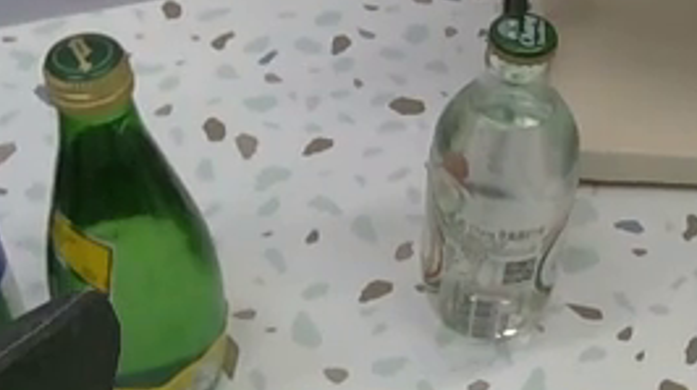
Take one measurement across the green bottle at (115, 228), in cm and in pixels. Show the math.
True span ≈ 5.6 cm
Opposite edges: (49, 260), (189, 194)
Span in the image = √((189 − 49)² + (260 − 194)²) = 155 px
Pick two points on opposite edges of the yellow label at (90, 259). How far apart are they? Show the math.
True span ≈ 2.7 cm
Opposite edges: (50, 234), (112, 274)
Span in the image = √((112 − 50)² + (274 − 234)²) = 74 px
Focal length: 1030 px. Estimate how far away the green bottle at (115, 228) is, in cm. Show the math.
Distance = focal length × true span ÷ span in the image = 1030 × 5.6 ÷ 155 = 37.2 cm
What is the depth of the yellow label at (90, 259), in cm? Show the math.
Distance = focal length × true span ÷ span in the image = 1030 × 2.7 ÷ 74 = 37.6 cm
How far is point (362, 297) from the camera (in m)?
0.506
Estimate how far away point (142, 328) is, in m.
0.396
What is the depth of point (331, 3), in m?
0.677
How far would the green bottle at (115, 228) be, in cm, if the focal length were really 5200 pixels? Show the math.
Distance = focal length × true span ÷ span in the image = 5200 × 5.6 ÷ 155 = 187.9 cm
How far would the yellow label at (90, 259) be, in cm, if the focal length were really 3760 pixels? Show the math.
Distance = focal length × true span ÷ span in the image = 3760 × 2.7 ÷ 74 = 137.2 cm
